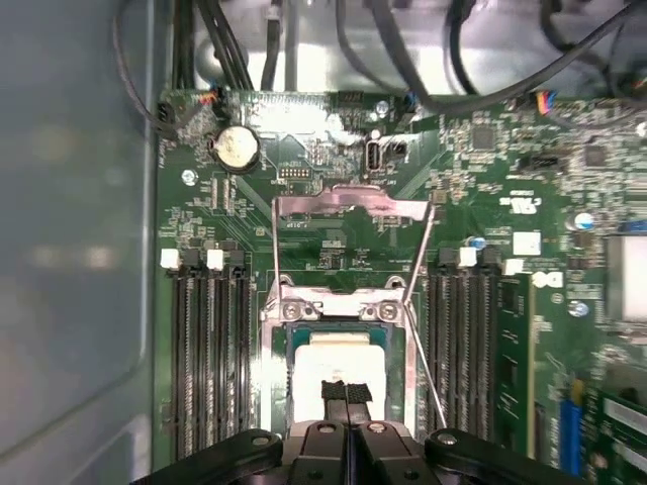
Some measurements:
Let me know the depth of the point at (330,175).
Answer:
~20.1 cm.
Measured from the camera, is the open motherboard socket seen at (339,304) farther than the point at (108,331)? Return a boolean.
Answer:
True
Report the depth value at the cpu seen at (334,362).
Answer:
~19.2 cm.
